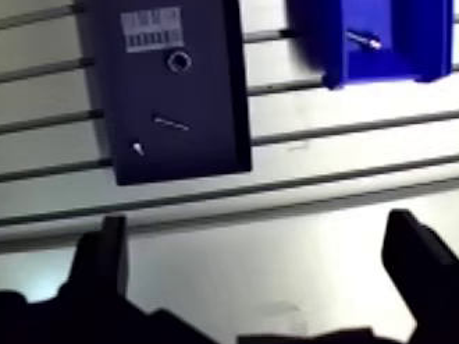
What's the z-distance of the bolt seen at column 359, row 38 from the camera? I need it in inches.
Its depth is about 17.8 inches.
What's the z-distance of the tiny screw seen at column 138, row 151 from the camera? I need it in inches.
Its depth is about 19.5 inches.
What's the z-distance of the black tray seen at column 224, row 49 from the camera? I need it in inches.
Its depth is about 18.1 inches.
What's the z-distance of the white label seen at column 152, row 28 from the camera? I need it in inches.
Its depth is about 17.9 inches.
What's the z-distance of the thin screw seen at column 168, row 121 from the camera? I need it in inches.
Its depth is about 19.1 inches.
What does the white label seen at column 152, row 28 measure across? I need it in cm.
About 3.7 centimeters.
